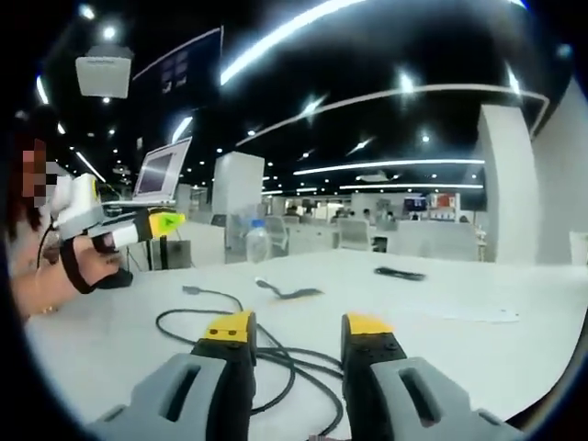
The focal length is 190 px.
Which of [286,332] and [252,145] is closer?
[286,332]

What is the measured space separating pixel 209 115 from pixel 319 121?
219.0 cm

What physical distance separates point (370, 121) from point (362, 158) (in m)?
1.578

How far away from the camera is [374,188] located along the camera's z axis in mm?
5106

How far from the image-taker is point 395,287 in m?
0.400

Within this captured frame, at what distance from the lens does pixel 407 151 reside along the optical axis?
13.201 feet

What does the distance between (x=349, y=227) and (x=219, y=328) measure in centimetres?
240.6

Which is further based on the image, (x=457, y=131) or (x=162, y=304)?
(x=457, y=131)

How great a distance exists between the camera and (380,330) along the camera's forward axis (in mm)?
80

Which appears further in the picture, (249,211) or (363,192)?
(363,192)

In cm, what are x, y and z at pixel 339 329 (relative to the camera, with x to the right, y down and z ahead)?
(4.8, 14.9, 23.6)

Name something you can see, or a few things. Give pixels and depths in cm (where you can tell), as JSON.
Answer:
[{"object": "dark strap", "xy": [292, 293], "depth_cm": 36.1}, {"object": "clear water bottle", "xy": [259, 240]}, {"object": "open laptop", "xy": [161, 173], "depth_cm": 57.7}, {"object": "black data cable", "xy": [266, 354]}, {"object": "small plug", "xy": [193, 290], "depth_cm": 30.9}]

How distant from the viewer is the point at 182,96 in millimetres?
524

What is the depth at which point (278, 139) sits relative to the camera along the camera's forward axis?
431.1 cm

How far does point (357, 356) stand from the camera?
6.2cm

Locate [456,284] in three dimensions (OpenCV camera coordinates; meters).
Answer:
(0.391, 0.164, 0.371)

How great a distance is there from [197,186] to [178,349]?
5.356 metres

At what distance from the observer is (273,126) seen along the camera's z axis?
3.479m
